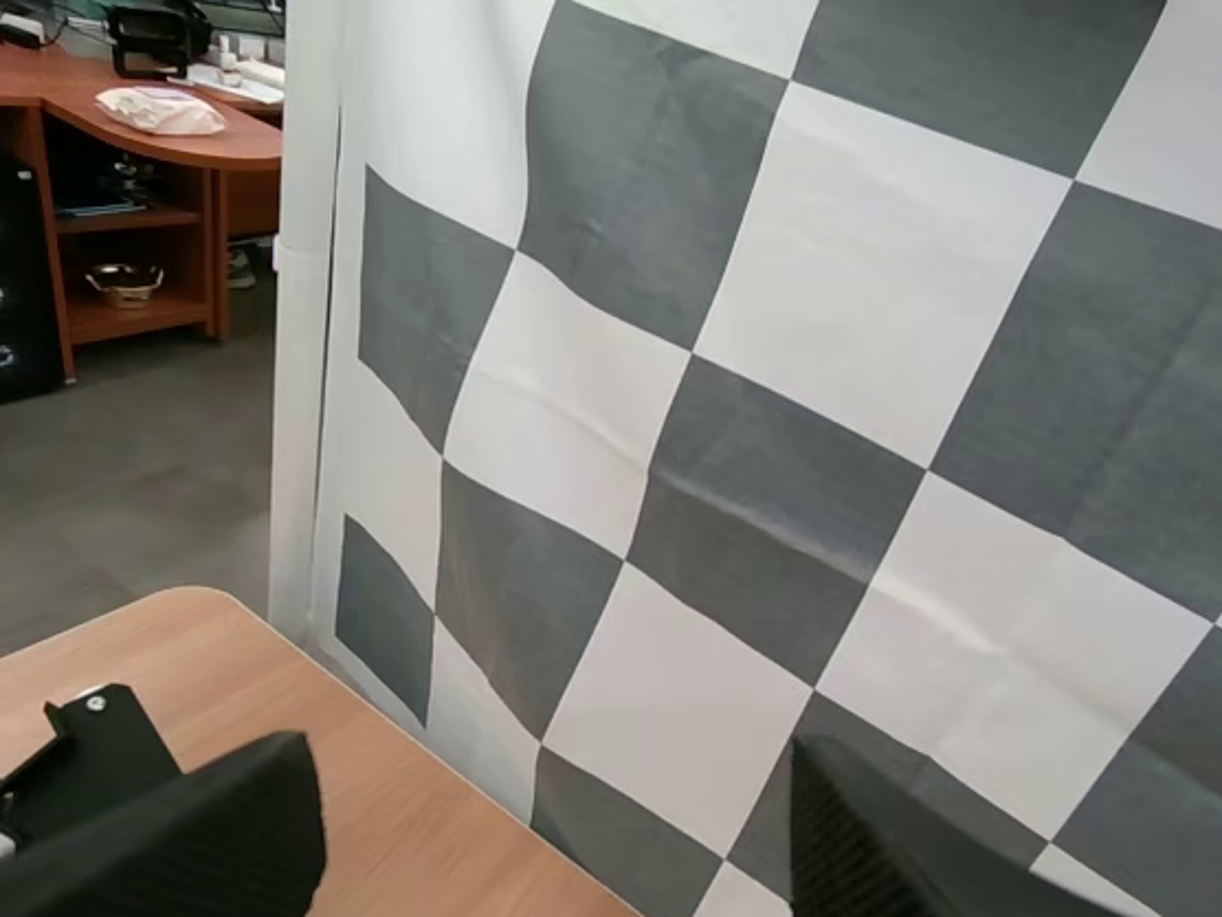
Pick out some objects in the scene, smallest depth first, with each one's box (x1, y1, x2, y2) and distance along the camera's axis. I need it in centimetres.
white vertical pole: [268, 0, 356, 642], 66.8 cm
white plastic bag: [97, 86, 226, 136], 183.4 cm
metal bowl: [86, 264, 165, 308], 222.8 cm

